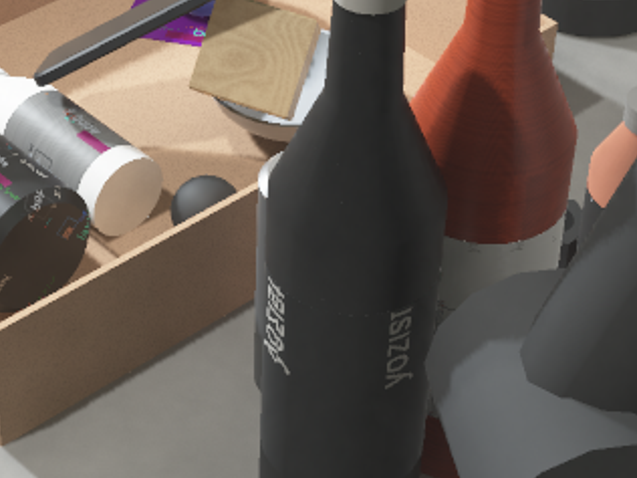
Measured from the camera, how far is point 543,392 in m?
0.728

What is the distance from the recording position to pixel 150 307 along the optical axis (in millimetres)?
973

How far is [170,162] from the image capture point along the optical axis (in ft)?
3.667

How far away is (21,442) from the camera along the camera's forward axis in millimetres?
947

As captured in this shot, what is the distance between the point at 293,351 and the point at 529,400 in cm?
13.6

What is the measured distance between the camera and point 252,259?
101.6cm

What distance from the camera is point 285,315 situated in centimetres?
82.3

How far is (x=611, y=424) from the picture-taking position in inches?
28.02

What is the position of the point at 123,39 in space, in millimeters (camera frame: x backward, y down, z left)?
(-1043, -108, 106)

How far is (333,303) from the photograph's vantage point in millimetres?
802

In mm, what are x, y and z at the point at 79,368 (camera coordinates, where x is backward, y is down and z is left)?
(-957, 64, 119)

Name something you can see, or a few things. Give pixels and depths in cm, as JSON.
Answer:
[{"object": "block", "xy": [255, 55], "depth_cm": 106.1}, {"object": "phone", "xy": [166, 9], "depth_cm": 103.9}, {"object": "bottle", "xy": [67, 146], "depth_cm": 105.2}]
